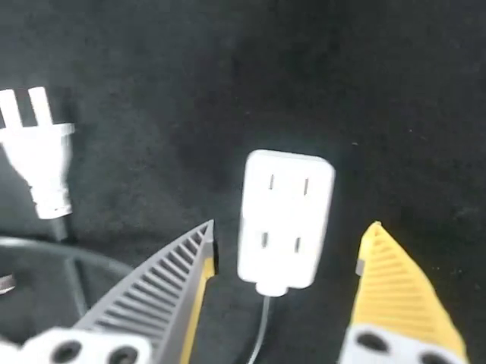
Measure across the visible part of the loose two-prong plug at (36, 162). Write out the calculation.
True size ≈ 5.3 cm
Opposite edges: (36, 87), (36, 211)
Size in pixels = 211 - 87 = 124 px
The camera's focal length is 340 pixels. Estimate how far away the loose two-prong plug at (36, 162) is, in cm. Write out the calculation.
Distance from the camera = focal length · true size / size in pixels = 340 · 5.3 / 124 = 14.5 cm
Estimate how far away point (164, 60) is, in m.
0.14
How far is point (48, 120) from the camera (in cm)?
14.0
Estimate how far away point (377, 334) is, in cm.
7.3
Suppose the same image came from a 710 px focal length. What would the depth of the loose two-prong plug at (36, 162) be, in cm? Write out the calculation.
Distance from the camera = focal length · true size / size in pixels = 710 · 5.3 / 124 = 30.3 cm
